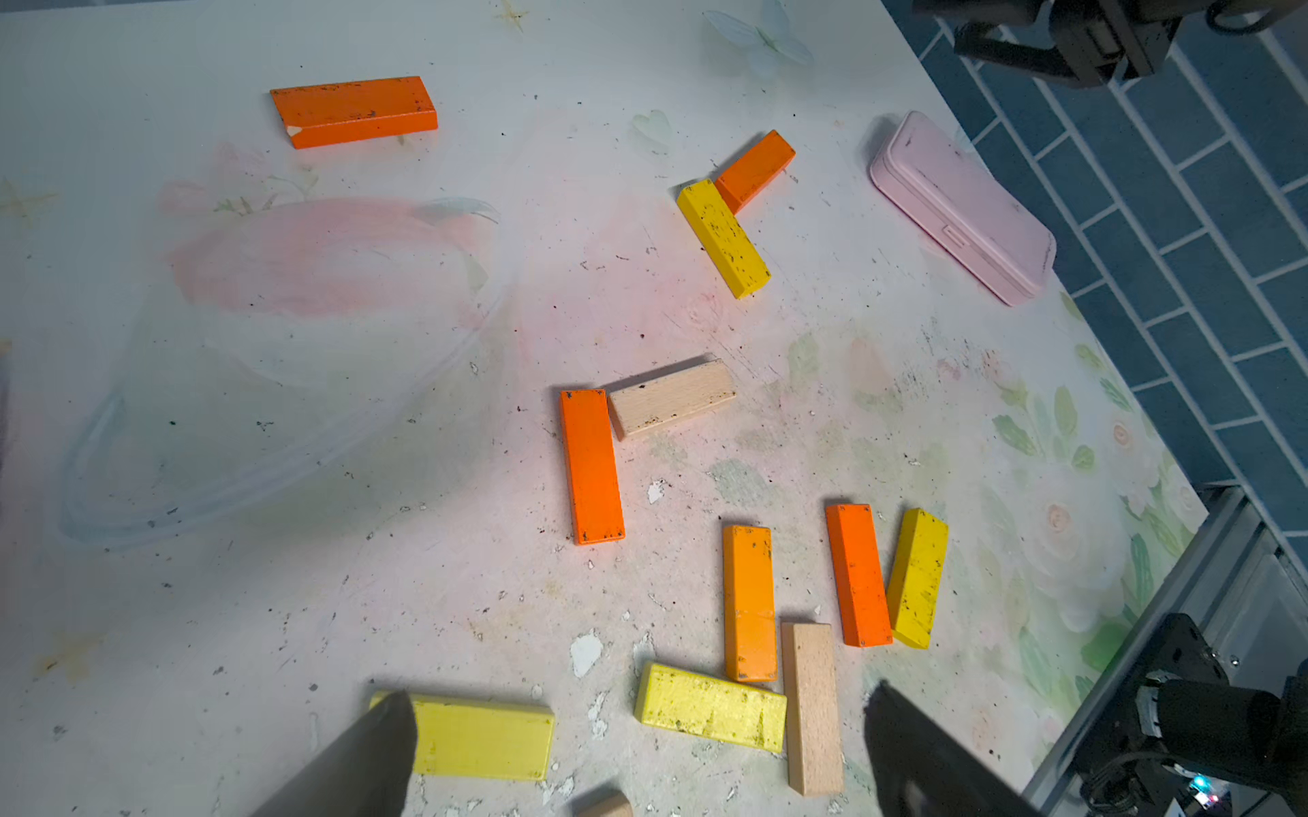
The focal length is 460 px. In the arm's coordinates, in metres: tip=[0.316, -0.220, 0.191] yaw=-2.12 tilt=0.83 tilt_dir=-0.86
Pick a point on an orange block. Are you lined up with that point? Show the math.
Orange block: pixel (347, 111)
Going straight down, the gripper lands at: (541, 628)
Offset right in the image ≈ -0.139 m
Offset up in the image ≈ 0.284 m
Image right, in the arm's axes = (cos(yaw), sin(yaw)) = (cos(-2.12), sin(-2.12)) = (-0.522, -0.853)
Image up, in the arm's axes = (-sin(yaw), cos(yaw)) = (0.853, -0.522)
Move = offset right * image right + offset up * image up = -0.139 * (-0.522, -0.853) + 0.284 * (0.853, -0.522) = (0.315, -0.030) m
Goal = tip + move = (0.316, -0.220) + (0.315, -0.030) = (0.631, -0.250) m
Distance to move = sqrt(0.315^2 + (-0.030)^2) = 0.316 m
Lined up (within 0.02 m)? 0.316 >= 0.02, so no
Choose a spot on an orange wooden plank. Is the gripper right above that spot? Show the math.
Orange wooden plank: pixel (855, 559)
Going straight down, the gripper lands at: (541, 628)
Offset right in the image ≈ 0.209 m
Offset up in the image ≈ 0.036 m
Image right, in the arm's axes = (cos(yaw), sin(yaw)) = (cos(-2.12), sin(-2.12)) = (-0.522, -0.853)
Image up, in the arm's axes = (-sin(yaw), cos(yaw)) = (0.853, -0.522)
Move = offset right * image right + offset up * image up = 0.209 * (-0.522, -0.853) + 0.036 * (0.853, -0.522) = (-0.078, -0.197) m
Goal = tip + move = (0.316, -0.220) + (-0.078, -0.197) = (0.238, -0.417) m
Distance to move = sqrt((-0.078)^2 + (-0.197)^2) = 0.212 m
Lined up (within 0.02 m)? 0.212 >= 0.02, so no
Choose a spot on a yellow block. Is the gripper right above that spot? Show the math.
Yellow block: pixel (706, 211)
Going straight down, the gripper lands at: (541, 628)
Offset right in the image ≈ 0.103 m
Offset up in the image ≈ 0.274 m
Image right, in the arm's axes = (cos(yaw), sin(yaw)) = (cos(-2.12), sin(-2.12)) = (-0.522, -0.853)
Image up, in the arm's axes = (-sin(yaw), cos(yaw)) = (0.853, -0.522)
Move = offset right * image right + offset up * image up = 0.103 * (-0.522, -0.853) + 0.274 * (0.853, -0.522) = (0.180, -0.231) m
Goal = tip + move = (0.316, -0.220) + (0.180, -0.231) = (0.496, -0.451) m
Distance to move = sqrt(0.180^2 + (-0.231)^2) = 0.293 m
Lined up (within 0.02 m)? 0.293 >= 0.02, so no
